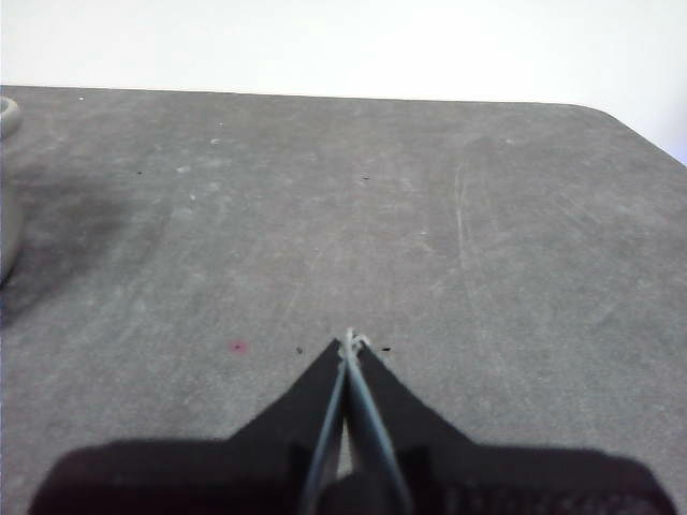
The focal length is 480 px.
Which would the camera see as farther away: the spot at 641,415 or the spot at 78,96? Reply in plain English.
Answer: The spot at 78,96 lies farther out.
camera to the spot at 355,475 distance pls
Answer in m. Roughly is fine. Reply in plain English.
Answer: The camera is 0.08m from the spot at 355,475.
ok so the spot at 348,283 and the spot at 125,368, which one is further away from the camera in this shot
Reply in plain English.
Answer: The spot at 348,283 sits farther back.
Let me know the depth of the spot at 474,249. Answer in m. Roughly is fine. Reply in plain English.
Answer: About 0.40m from the camera.
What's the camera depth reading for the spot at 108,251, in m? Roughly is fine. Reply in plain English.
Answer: 0.37m or so.
